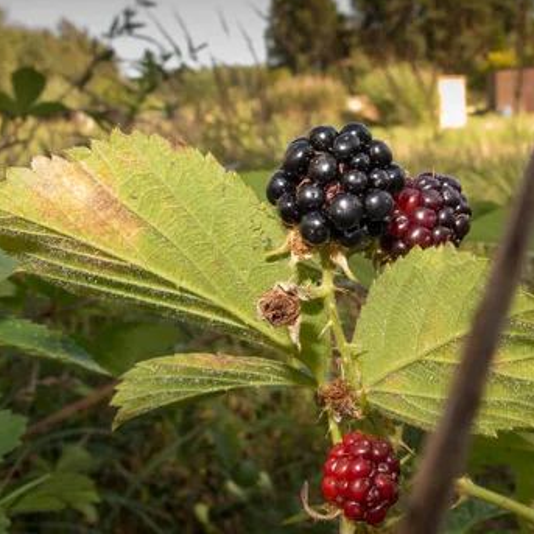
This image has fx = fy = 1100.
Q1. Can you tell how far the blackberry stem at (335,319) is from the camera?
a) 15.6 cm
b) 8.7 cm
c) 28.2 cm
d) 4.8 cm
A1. a

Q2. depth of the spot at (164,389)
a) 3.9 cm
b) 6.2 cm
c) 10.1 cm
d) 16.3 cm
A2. d

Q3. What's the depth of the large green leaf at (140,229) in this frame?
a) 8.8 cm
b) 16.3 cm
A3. b

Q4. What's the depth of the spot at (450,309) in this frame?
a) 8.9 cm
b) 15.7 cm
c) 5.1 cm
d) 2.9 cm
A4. b

